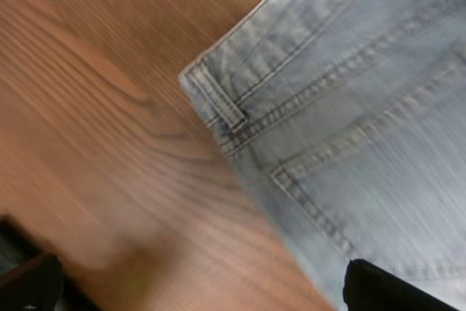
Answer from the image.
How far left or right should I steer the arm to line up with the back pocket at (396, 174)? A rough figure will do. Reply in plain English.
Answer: It's 128 millimeters right.
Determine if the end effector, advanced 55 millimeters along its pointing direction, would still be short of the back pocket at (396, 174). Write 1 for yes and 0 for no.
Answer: 1
